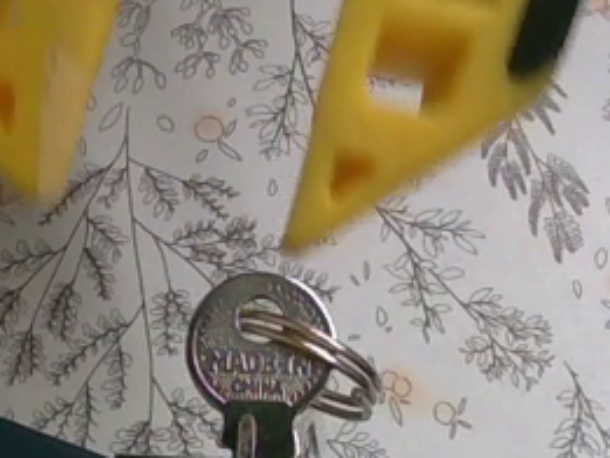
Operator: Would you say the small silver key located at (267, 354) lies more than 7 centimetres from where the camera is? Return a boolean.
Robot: true
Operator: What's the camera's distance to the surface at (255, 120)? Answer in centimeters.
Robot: 28.1 centimetres
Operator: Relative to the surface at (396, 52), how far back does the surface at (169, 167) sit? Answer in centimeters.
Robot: 16.5 centimetres
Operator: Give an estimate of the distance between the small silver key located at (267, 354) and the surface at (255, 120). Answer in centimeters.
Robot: 18.6 centimetres
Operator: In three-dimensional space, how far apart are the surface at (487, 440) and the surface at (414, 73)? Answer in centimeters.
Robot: 15.3 centimetres
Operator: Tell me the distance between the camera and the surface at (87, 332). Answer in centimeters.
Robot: 25.2 centimetres
